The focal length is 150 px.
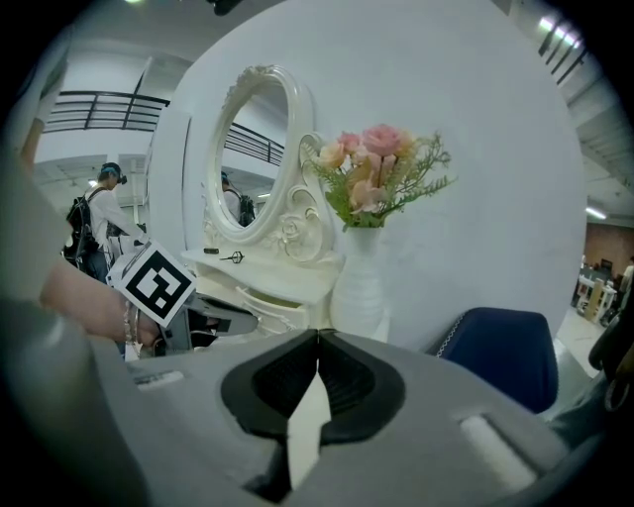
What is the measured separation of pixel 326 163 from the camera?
0.579 feet

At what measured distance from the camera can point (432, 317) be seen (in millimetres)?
278

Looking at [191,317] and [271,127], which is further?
[271,127]

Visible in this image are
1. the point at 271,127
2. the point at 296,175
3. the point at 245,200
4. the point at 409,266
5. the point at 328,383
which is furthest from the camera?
the point at 245,200

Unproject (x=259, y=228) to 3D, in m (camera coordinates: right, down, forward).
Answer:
(-0.174, -0.072, 0.420)

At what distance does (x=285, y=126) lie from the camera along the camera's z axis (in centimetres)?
35.8

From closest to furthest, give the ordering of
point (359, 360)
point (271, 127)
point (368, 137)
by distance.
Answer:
point (359, 360) < point (368, 137) < point (271, 127)

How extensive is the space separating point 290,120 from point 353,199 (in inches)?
13.05

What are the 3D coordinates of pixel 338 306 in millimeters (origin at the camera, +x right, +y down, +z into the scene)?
(35, 94, 250)

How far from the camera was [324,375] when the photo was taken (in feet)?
0.30

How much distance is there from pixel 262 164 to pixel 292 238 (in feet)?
0.97

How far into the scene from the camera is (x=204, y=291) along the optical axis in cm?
41.8

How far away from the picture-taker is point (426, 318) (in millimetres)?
285

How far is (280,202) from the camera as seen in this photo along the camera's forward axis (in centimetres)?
36.8

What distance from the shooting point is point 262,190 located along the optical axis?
44.8 cm

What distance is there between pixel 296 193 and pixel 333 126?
19.2 centimetres

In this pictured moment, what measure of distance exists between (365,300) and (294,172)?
320mm

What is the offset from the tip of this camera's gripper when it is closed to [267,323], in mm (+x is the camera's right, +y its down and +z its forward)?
(-83, 74, 140)

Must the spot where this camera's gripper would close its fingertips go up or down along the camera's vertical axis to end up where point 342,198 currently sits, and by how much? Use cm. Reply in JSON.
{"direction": "up", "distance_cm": 12.9}

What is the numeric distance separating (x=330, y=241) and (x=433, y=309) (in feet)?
0.94

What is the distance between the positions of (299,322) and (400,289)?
9.06 inches

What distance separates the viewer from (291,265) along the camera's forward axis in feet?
1.31

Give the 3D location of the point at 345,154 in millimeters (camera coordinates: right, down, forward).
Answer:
(34, -123, 167)

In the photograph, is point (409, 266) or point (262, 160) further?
point (262, 160)

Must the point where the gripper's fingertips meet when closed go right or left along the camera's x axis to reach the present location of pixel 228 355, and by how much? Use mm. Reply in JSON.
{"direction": "left", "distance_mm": 38}

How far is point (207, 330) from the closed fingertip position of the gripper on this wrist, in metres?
0.14

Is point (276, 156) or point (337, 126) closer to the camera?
point (337, 126)
